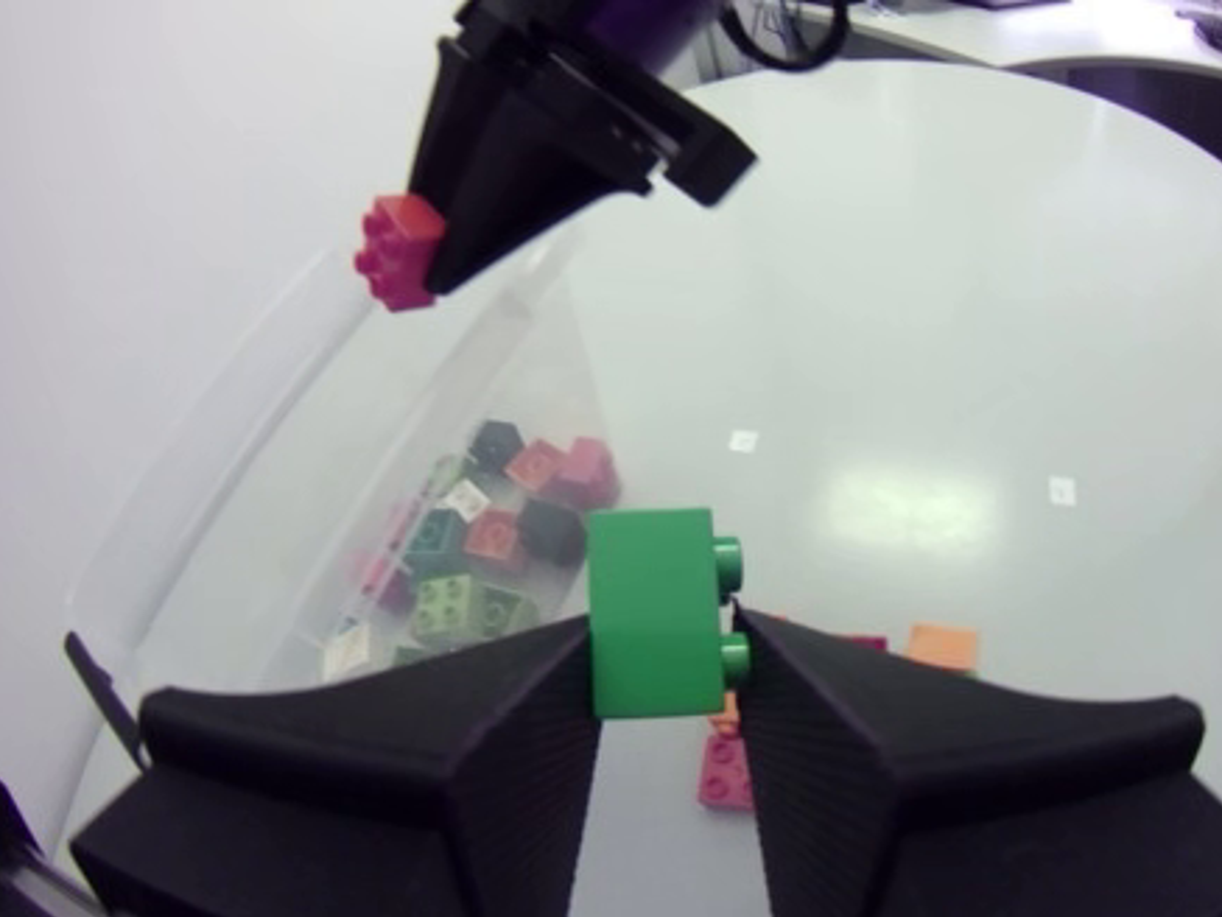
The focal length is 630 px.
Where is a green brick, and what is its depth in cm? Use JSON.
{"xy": [658, 608], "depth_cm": 8.8}
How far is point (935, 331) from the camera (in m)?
0.41
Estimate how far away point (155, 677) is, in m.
0.28
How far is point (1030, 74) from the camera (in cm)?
72.5
